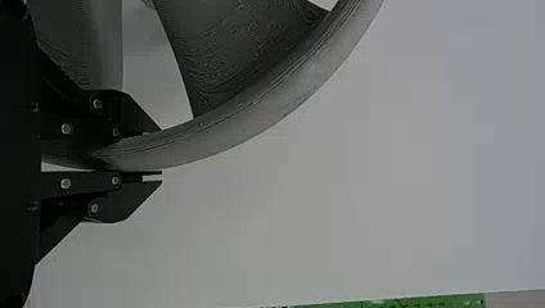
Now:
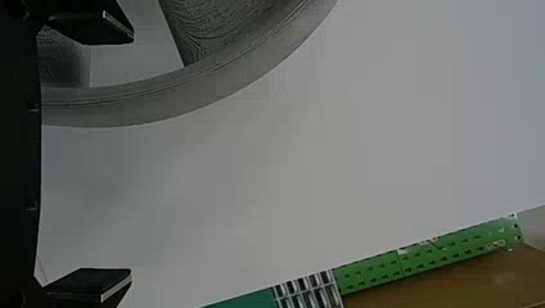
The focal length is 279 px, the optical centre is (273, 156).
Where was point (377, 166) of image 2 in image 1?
[326, 229]
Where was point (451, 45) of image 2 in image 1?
[406, 145]
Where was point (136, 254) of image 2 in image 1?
[108, 256]
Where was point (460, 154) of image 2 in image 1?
[397, 235]
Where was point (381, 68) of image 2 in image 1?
[345, 150]
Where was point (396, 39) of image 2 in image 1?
[362, 129]
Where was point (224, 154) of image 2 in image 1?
[202, 190]
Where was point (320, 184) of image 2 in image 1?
[276, 233]
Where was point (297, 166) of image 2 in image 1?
[260, 213]
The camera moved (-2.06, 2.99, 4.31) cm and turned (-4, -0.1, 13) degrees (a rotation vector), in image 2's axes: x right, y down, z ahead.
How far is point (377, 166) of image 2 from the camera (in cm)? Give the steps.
Match in image 1: (326, 229)
Lens distortion: small
Corrected for the turn = (326, 229) rotated by (4, 0.1, -13) degrees = (338, 195)
Disparity in x = 338 - 377 = -39 px
Pixels from centre = 338 - 273 = 65 px
Depth = (focal length · move right - pixels from centre · move ahead) / disparity = (279 · (-2.06) - 65 · 4.31) / (-39) = (-574.74 - 280.15) / (-39) = -854.89 / (-39) = 21.9 cm
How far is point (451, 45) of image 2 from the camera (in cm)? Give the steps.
Match in image 1: (406, 145)
Lens distortion: small
Corrected for the turn = (406, 145) rotated by (4, 0.1, -13) degrees = (400, 95)
Disparity in x = 400 - 451 = -51 px
Pixels from centre = 400 - 273 = 127 px
Depth = (focal length · move right - pixels from centre · move ahead) / disparity = (279 · (-2.06) - 127 · 4.31) / (-51) = (-574.74 - 547.37) / (-51) = -1122.11 / (-51) = 22.0 cm
